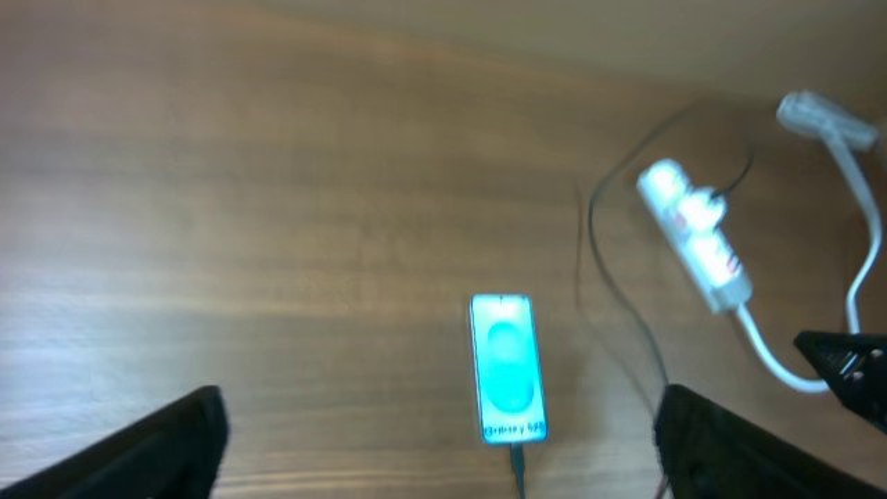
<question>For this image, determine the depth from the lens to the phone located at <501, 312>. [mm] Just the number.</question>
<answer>482</answer>
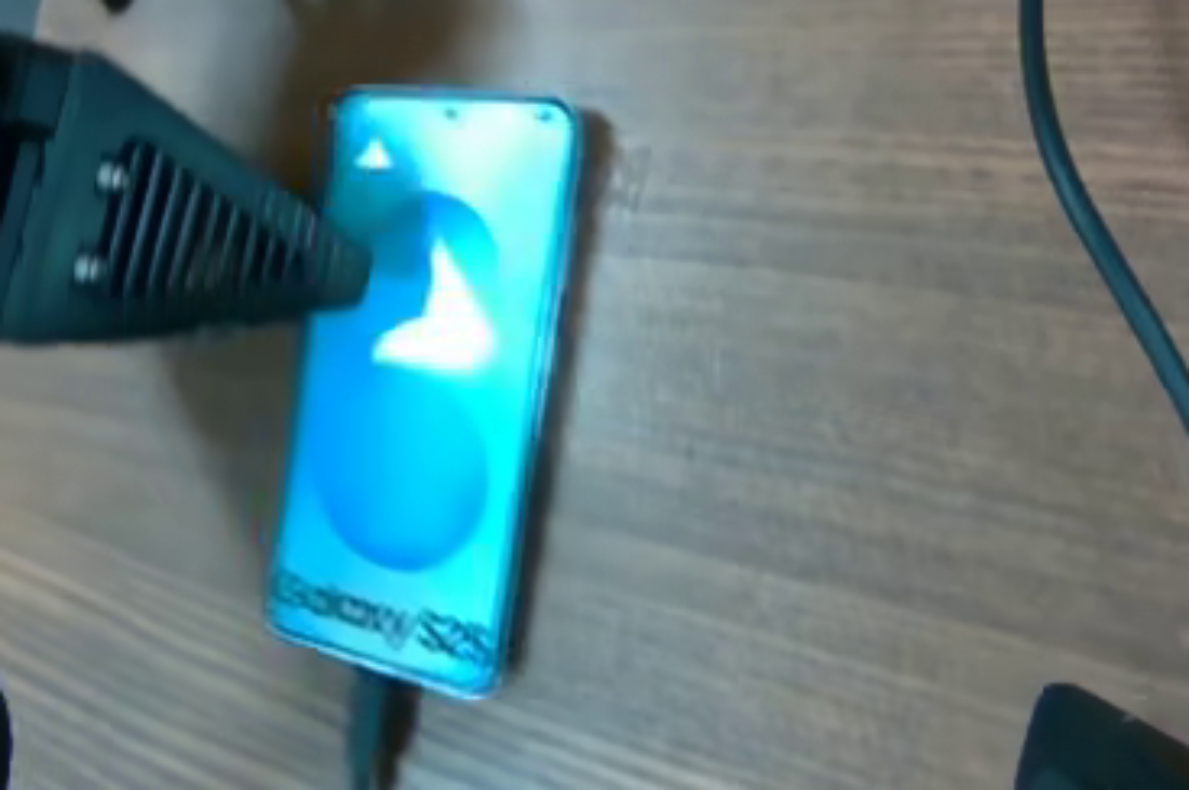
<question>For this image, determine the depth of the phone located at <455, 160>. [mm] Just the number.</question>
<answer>261</answer>
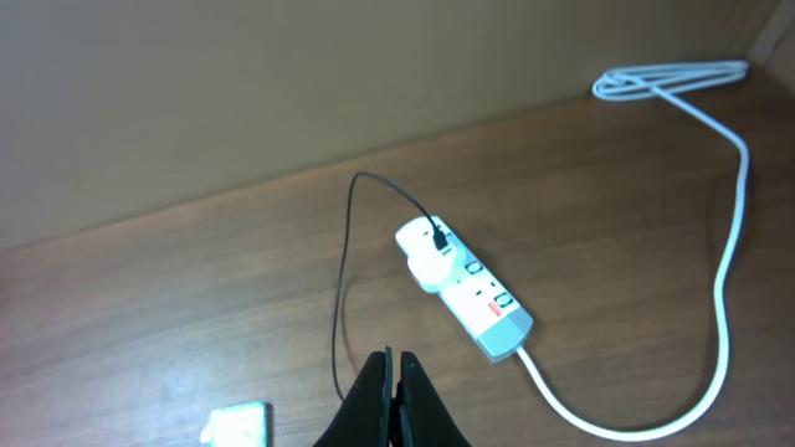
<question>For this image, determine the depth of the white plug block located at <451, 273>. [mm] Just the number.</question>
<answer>475</answer>
